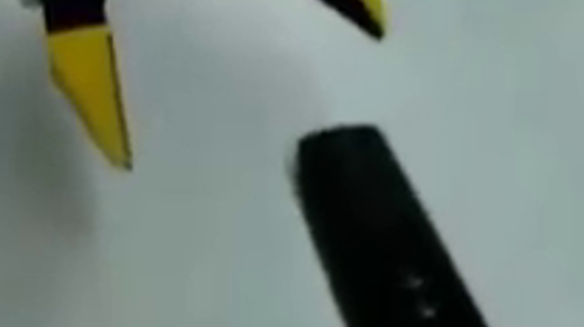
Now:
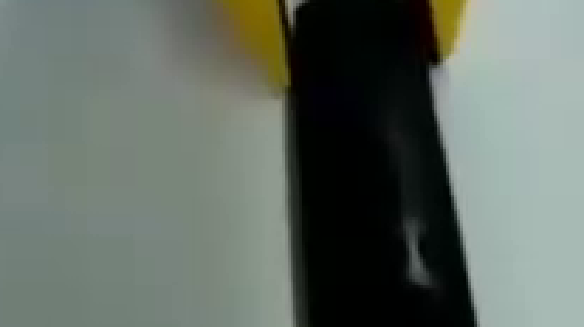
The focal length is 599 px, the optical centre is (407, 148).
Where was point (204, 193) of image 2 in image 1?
[243, 299]
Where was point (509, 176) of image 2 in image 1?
[465, 245]
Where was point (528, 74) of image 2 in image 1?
[457, 172]
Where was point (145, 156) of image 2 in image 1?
[182, 280]
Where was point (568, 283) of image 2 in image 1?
[529, 307]
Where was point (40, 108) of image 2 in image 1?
[69, 254]
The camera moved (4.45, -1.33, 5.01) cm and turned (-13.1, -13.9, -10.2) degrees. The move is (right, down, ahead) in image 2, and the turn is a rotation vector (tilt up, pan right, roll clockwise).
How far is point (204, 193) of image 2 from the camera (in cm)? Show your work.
Same point in image 1: (243, 299)
Lens distortion: too large to triangulate
Depth by eye ≈ 15.7 cm
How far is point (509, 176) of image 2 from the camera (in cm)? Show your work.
Same point in image 1: (465, 245)
Lens distortion: small
With the camera's turn undone = (465, 245) rotated by (13.1, 13.9, 10.2) degrees = (609, 131)
Disparity in x = 609 - 509 = 100 px
Pixels from centre = 609 - 407 = 202 px
Depth = (focal length × move right - pixels from centre × move ahead) / disparity = (599 × 4.45 - 202 × 5.01) / 100 = (2665.55 - 1012.02) / 100 = 1653.53 / 100 = 16.5 cm
